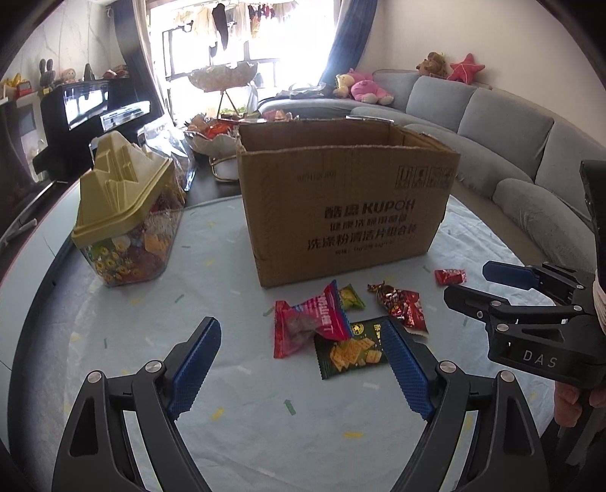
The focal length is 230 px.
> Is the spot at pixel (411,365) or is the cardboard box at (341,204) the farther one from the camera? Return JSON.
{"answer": "cardboard box at (341,204)"}
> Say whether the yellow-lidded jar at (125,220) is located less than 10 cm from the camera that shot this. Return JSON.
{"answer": false}
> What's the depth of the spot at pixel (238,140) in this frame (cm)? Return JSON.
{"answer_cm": 18.9}
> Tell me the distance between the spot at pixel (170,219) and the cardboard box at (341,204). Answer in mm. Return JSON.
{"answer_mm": 270}
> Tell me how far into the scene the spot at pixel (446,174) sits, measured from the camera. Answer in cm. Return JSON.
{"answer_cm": 20.3}
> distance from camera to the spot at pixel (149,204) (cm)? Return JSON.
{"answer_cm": 23.9}
